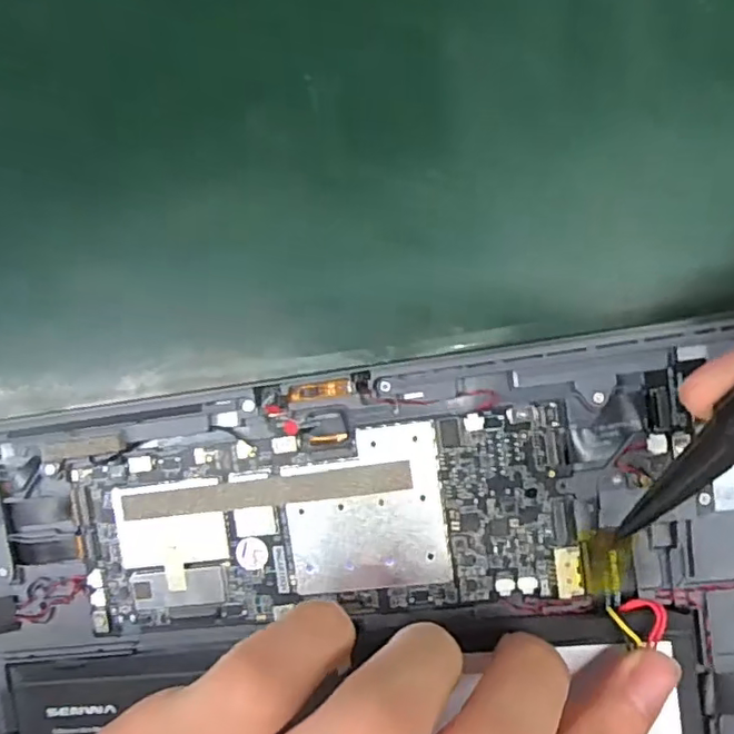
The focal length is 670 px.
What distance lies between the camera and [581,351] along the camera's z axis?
5.73 inches

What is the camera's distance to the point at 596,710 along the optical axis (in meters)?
0.126

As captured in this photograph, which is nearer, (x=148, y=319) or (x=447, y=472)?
(x=447, y=472)

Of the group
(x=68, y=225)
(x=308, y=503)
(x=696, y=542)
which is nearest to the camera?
(x=696, y=542)

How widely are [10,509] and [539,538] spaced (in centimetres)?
13.6

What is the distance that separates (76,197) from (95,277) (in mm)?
40

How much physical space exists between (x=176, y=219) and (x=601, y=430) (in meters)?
0.331

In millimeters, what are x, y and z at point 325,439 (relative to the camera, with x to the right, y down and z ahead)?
(-10, 19, 161)

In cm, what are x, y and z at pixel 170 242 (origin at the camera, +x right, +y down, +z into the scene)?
(-11.3, -6.6, 41.6)

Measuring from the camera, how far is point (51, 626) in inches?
6.89

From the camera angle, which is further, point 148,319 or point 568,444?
point 148,319

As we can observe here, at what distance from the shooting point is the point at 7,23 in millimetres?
310

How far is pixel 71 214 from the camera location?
1.135ft

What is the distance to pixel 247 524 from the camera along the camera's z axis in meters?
0.164

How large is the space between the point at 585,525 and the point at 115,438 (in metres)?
0.118

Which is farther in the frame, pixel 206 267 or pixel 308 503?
pixel 206 267

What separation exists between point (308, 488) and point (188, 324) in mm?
305

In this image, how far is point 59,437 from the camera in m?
0.176

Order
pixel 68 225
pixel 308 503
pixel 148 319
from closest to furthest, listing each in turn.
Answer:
pixel 308 503, pixel 68 225, pixel 148 319

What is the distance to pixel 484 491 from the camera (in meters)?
0.151

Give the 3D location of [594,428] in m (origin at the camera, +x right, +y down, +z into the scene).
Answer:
(0.052, 0.015, 0.146)

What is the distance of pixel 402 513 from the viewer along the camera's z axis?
0.153 meters

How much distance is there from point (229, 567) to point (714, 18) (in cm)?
17.9
